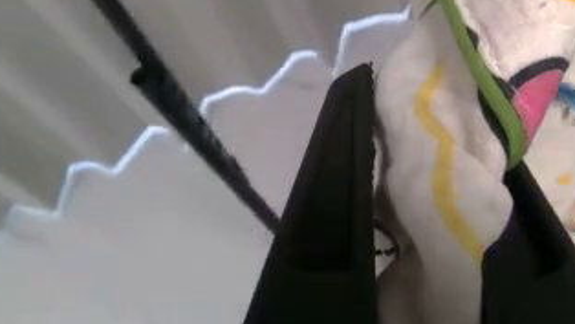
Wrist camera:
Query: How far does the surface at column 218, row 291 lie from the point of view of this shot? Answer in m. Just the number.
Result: 1.29
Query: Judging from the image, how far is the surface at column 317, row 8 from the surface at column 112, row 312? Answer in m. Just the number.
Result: 0.82
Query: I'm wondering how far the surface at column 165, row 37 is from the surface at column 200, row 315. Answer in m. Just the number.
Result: 0.61
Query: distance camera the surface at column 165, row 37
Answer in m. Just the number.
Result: 1.35
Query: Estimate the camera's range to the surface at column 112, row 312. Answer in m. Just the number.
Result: 1.34
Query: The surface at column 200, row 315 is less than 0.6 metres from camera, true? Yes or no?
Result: No
